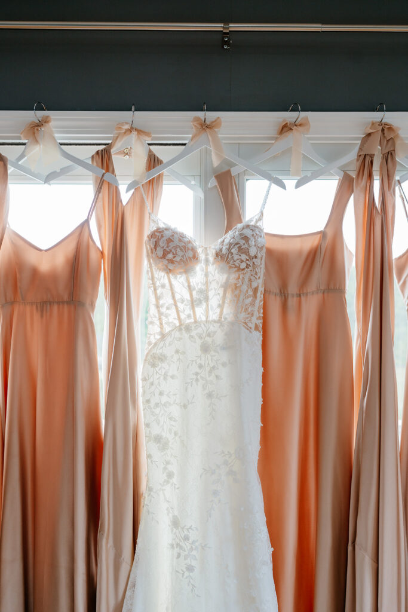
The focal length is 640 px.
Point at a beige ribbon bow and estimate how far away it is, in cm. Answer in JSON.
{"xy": [296, 141], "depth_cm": 184.3}
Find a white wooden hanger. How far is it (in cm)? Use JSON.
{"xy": [201, 146], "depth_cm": 183.3}
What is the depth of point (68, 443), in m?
1.755
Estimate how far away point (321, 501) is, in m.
1.740
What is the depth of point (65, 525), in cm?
172.8
